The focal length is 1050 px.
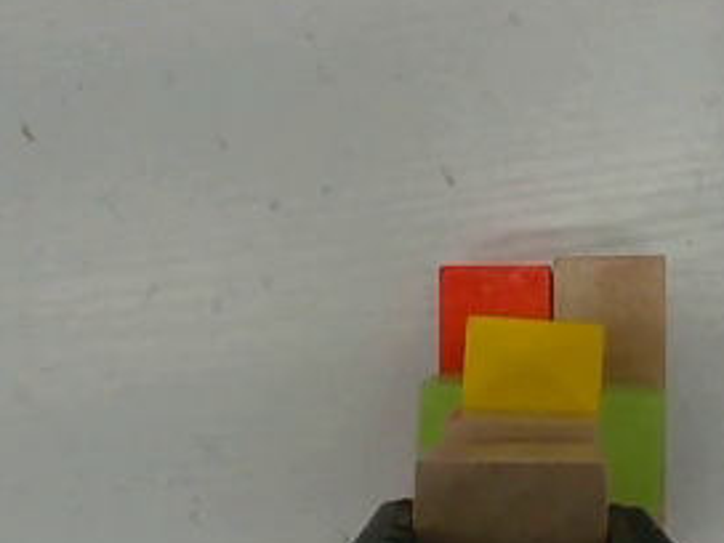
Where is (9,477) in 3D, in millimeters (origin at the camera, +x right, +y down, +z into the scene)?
(-90, 54, 282)

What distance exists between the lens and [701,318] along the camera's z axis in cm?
24.7

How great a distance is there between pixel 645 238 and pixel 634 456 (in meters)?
0.07

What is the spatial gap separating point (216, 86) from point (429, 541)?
0.17m

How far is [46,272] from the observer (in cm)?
28.3

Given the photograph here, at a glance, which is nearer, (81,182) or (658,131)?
(658,131)

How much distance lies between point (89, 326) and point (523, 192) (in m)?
0.12

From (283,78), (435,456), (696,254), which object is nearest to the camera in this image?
(435,456)

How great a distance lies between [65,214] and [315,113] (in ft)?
0.23

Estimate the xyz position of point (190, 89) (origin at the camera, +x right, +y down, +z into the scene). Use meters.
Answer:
(-0.042, -0.045, 0.277)

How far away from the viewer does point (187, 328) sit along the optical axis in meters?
0.27

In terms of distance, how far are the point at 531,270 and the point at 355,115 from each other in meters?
0.07

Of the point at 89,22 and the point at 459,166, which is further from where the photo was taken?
the point at 89,22

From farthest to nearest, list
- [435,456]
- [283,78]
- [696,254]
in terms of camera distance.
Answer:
[283,78]
[696,254]
[435,456]

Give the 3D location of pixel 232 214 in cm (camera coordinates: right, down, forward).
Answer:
(-3.1, -1.4, 27.3)

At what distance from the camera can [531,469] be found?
131 millimetres

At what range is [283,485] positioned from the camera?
26.6cm

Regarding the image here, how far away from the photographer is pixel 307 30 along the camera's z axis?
0.27m

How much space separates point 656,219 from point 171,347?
0.411 feet

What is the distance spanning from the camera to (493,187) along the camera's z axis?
0.850ft

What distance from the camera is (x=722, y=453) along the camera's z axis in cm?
24.4

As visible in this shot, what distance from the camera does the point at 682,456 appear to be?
0.807ft

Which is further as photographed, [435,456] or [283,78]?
[283,78]
